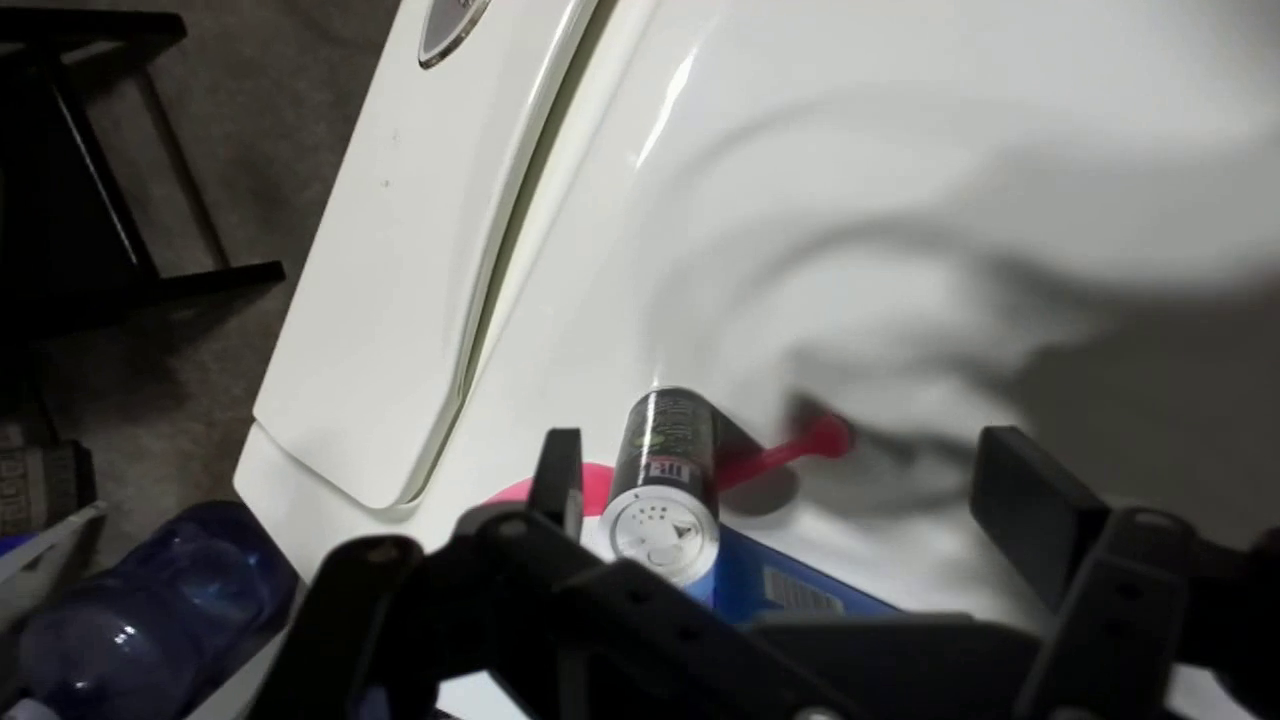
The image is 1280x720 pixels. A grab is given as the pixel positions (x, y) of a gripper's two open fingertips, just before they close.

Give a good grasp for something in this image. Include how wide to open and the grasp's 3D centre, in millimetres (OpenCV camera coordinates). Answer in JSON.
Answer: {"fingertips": [[578, 433], [762, 545]], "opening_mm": 80, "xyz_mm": [9, 46, 269]}

